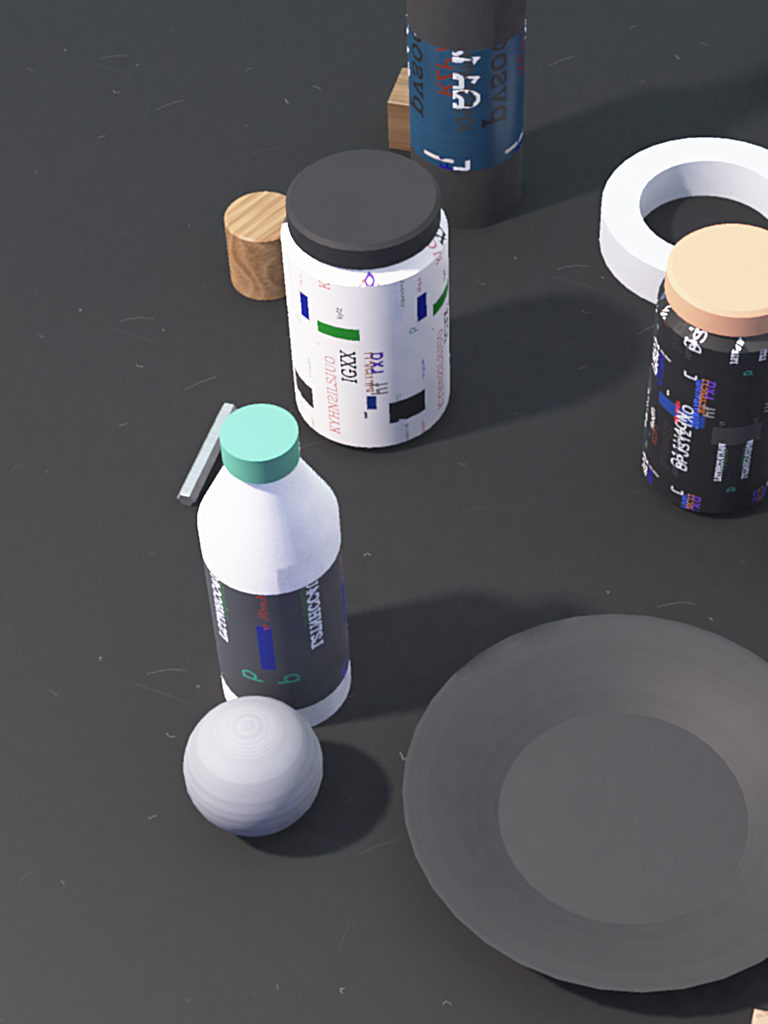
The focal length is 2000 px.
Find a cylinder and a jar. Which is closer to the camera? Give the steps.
Cylinder: at (257, 245), depth ≈ 101.1 cm
Jar: at (711, 373), depth ≈ 86.0 cm
Compare the depths: 86.0 < 101.1
Answer: jar
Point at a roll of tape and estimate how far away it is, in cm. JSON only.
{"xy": [667, 183], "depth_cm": 107.2}
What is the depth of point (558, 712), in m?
0.854
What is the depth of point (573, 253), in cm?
105.7
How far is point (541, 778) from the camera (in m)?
0.835
